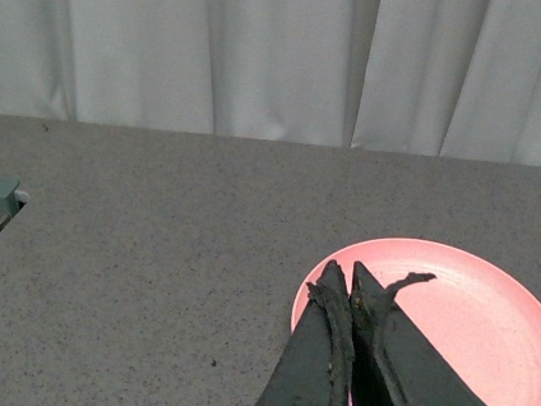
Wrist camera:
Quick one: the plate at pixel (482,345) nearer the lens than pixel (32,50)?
yes
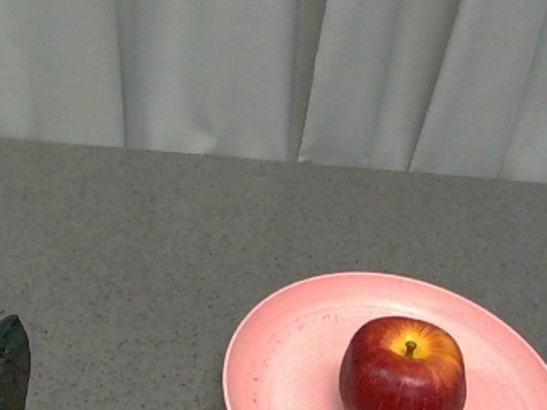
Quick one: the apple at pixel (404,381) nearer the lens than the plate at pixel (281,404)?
yes
